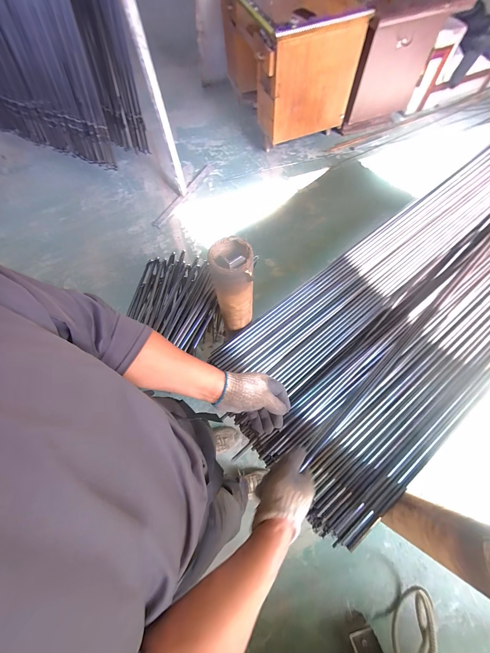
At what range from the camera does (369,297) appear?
0.746 m

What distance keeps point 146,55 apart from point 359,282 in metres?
1.615

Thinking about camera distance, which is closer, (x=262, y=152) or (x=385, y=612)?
(x=385, y=612)

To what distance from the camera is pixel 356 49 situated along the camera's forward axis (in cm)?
156.1

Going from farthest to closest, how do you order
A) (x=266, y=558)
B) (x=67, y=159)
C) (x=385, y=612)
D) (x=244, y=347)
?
(x=67, y=159), (x=385, y=612), (x=244, y=347), (x=266, y=558)

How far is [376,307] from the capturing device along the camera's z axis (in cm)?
74.0

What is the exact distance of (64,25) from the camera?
3.875 feet

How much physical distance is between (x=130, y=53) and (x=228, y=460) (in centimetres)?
223.0

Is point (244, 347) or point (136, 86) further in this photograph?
point (136, 86)

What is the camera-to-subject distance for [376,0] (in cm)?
172.1

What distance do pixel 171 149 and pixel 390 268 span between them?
1.733 metres

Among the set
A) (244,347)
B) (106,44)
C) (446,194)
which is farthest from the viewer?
(106,44)

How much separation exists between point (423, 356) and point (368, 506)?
40.1 cm

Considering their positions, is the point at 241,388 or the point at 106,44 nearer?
the point at 241,388

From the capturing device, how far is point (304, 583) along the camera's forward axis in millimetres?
1067

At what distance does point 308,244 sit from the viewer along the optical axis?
1.839 m

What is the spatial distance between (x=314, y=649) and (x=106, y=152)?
2934 mm

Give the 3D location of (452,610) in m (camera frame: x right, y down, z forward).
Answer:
(0.846, 1.157, 1.018)

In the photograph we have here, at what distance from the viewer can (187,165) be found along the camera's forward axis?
214.9 cm

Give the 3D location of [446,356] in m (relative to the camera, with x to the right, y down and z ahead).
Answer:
(0.545, 0.082, 0.674)

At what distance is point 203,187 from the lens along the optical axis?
2018 millimetres

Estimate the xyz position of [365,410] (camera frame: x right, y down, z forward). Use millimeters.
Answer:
(312, 217, 646)

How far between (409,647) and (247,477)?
804mm
